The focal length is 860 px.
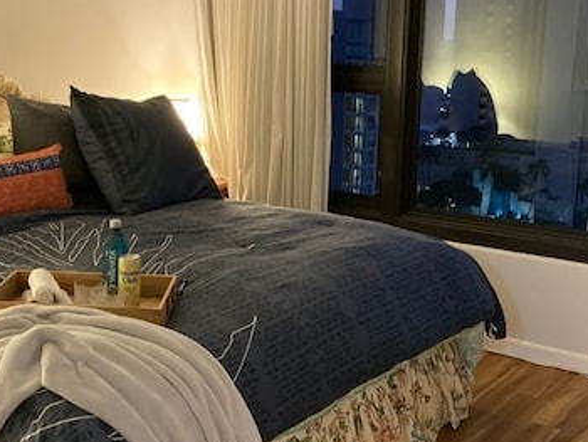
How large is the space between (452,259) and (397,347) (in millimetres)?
498

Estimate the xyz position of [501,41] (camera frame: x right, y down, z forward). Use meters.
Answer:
(0.87, -0.75, 3.61)

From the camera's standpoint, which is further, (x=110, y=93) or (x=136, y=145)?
(x=110, y=93)

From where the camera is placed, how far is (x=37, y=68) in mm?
3689

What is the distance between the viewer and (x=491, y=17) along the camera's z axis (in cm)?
362

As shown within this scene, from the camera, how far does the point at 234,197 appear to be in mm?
4100

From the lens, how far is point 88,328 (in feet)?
5.90

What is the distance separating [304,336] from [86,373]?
65cm

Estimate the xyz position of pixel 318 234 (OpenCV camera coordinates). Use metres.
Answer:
(0.08, 0.04, 2.78)

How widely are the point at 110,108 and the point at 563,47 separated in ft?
5.89

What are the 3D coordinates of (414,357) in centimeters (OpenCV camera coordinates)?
(36, 40, 254)

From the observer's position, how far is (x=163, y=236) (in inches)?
108

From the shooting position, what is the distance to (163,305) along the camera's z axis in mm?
1997

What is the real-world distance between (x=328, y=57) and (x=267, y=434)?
7.10 feet

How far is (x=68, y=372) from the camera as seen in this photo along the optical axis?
165cm

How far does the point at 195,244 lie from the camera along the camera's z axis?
264cm

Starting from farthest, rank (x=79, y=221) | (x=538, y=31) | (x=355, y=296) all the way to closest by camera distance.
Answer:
(x=538, y=31)
(x=79, y=221)
(x=355, y=296)

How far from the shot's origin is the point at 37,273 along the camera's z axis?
2.06 metres

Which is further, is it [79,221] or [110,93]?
[110,93]

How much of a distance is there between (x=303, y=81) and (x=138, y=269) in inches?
76.6

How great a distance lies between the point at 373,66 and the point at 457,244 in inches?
35.0

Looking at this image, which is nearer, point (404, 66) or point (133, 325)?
point (133, 325)

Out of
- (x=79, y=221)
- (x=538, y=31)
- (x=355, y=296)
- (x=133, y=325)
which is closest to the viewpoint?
(x=133, y=325)
